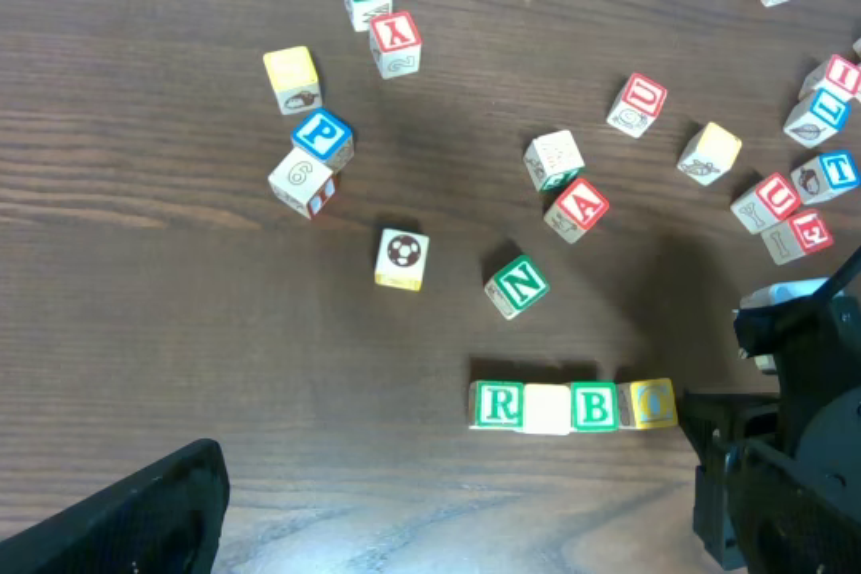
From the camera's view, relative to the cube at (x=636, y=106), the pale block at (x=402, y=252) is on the left.
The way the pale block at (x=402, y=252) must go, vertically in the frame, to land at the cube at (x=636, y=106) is up.
